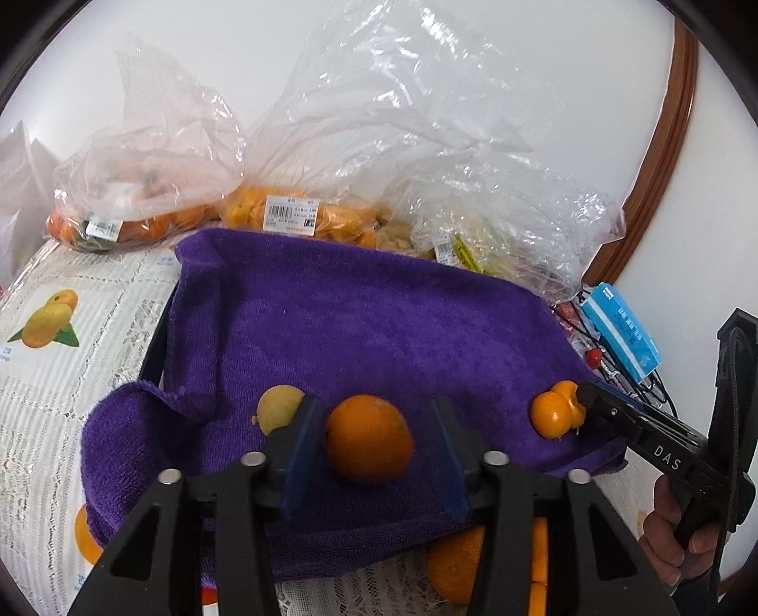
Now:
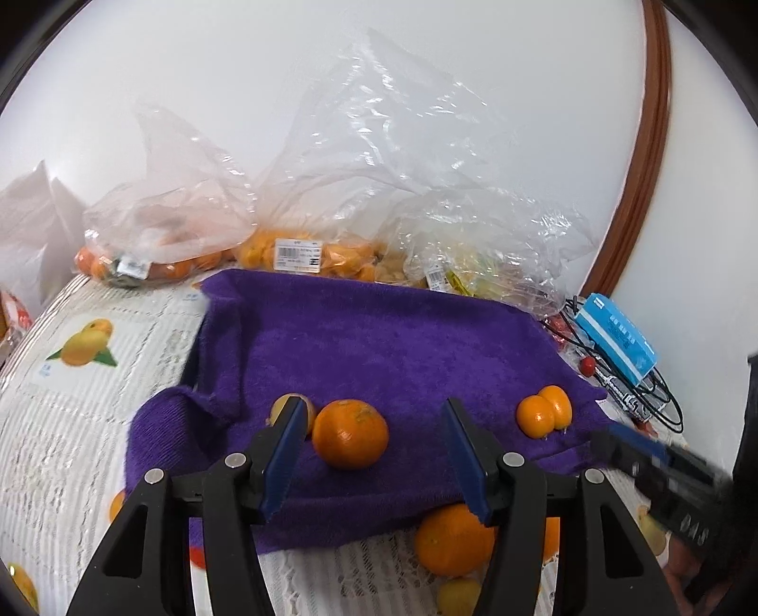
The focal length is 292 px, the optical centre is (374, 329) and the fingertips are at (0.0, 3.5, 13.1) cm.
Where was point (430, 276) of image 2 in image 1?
[439, 248]
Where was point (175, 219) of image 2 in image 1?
[151, 169]
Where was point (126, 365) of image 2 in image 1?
[88, 345]
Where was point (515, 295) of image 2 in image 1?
[529, 277]
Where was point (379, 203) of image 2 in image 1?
[386, 163]
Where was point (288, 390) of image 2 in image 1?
[275, 377]
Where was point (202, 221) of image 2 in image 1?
[182, 171]
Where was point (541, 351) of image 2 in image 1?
[553, 340]
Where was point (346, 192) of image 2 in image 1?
[353, 145]
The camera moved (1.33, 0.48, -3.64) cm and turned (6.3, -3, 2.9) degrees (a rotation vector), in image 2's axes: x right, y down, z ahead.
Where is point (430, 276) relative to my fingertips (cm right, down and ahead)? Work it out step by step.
Match in image 1: (439, 248)
Lens distortion: small
Corrected for the turn = (439, 248) rotated by (-6.3, 3, -2.9) degrees = (450, 277)
Disparity in x = 450 - 430 = 20 px
Pixels from centre = 450 - 374 = 76 px
Depth = (focal length * move right - pixels from centre * move ahead) / disparity = (292 * 1.33 - 76 * (-3.64)) / 20 = (388.36 - (-276.64)) / 20 = 665 / 20 = 33.2 cm
Right of the camera: about 6.6 cm
Down from the camera: about -6.1 cm
From the fingertips = (right, down, depth) - fingertips = (6.6, -6.1, 33.2) - (0.0, 3.5, 13.1) = (6.6, -9.6, 20.1) cm
Between the fingers? no
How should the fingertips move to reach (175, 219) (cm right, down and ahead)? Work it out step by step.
Match in image 1: (151, 169)
Lens distortion: too large to triangulate
Depth: about 20.2 cm
Right of the camera: about -17.8 cm
Down from the camera: about -9.8 cm
From the fingertips = (right, down, depth) - fingertips = (-17.8, -9.8, 20.2) - (0.0, 3.5, 13.1) = (-17.8, -13.3, 7.1) cm
Between the fingers? no
